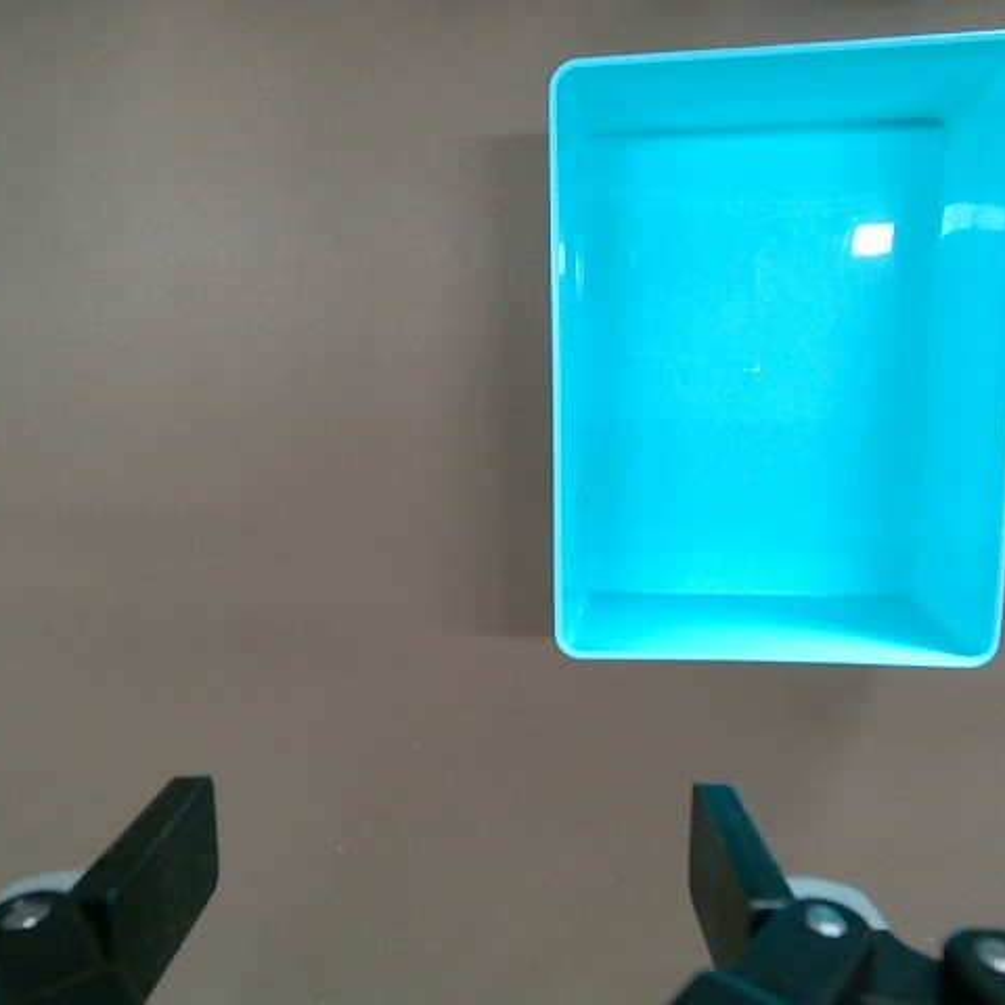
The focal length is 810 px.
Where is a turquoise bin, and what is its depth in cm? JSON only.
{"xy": [794, 225], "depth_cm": 50.2}
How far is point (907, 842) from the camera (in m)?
0.565
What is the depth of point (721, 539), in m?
0.543
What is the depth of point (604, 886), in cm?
60.2
